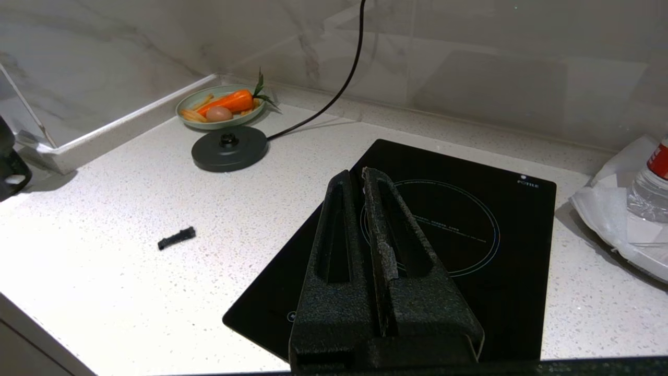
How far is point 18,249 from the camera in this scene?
474 mm

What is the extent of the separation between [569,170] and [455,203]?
0.22 metres

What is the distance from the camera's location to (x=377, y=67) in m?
0.65

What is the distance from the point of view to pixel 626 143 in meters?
0.51

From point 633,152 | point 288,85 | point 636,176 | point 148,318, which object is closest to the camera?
point 148,318

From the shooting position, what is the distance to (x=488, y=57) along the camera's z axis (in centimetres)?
53.9

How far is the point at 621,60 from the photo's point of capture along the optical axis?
0.46m

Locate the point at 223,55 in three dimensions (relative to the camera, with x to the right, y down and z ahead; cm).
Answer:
(-27.2, -33.2, 82.3)

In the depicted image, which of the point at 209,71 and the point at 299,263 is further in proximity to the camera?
the point at 209,71

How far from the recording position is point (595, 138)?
528mm

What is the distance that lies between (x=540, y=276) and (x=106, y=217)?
612 mm

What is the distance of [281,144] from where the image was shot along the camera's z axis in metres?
0.66

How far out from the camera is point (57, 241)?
48.2 centimetres

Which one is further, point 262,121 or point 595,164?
point 262,121

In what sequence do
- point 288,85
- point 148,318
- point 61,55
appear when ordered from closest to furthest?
point 148,318
point 61,55
point 288,85

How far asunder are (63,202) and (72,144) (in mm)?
126

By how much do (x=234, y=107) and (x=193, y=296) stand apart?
0.45 metres

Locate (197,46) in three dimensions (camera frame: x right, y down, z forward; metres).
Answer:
(-0.321, -0.339, 0.789)

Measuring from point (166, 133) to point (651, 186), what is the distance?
808 millimetres

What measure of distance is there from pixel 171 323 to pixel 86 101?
47.9 centimetres

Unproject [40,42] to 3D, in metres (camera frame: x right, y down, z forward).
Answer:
(-0.468, -0.237, 0.537)

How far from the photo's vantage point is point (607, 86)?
48.2 cm

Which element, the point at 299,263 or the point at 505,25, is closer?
the point at 299,263
